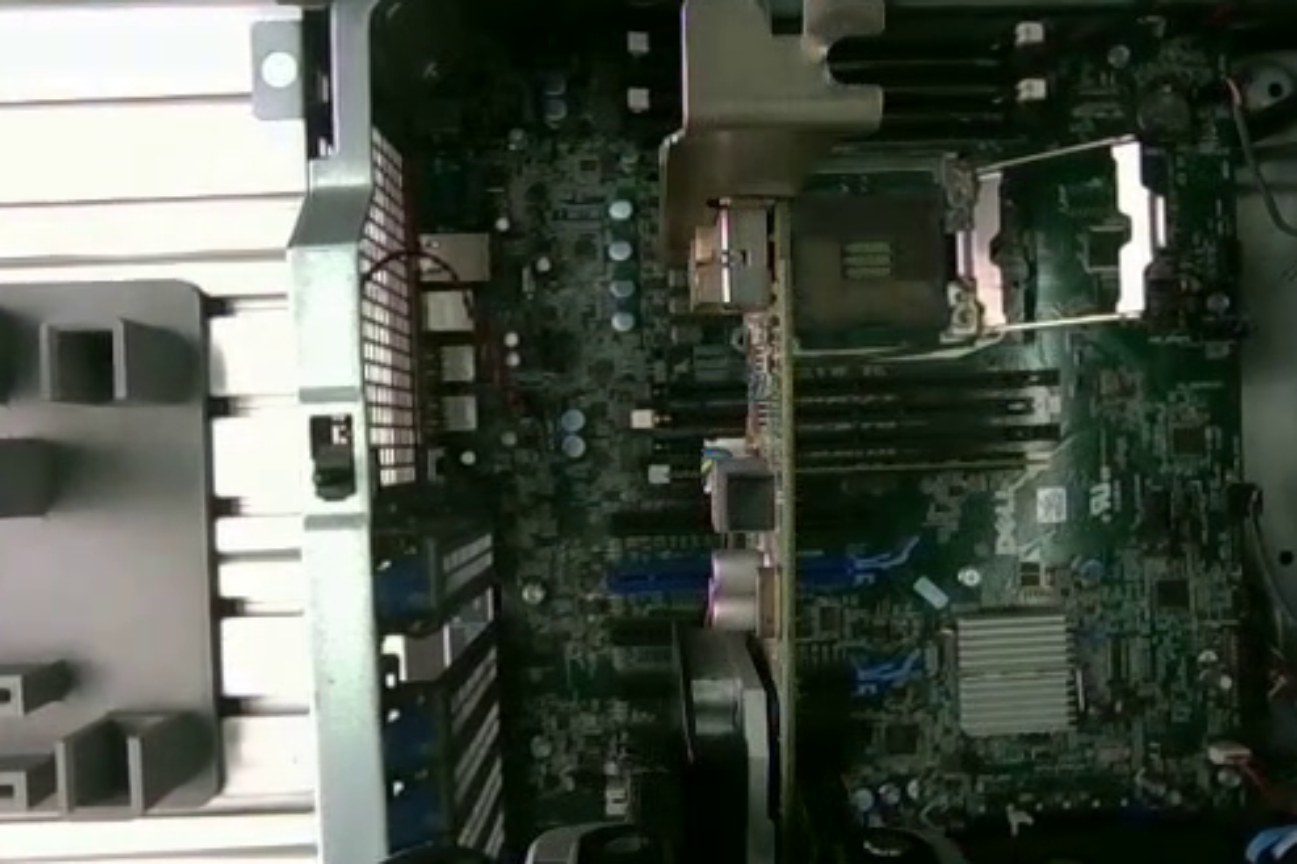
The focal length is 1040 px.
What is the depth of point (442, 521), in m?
0.315
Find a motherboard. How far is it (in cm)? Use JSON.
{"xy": [1004, 395], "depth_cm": 38.9}
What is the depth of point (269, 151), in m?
0.405
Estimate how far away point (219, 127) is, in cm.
40.5
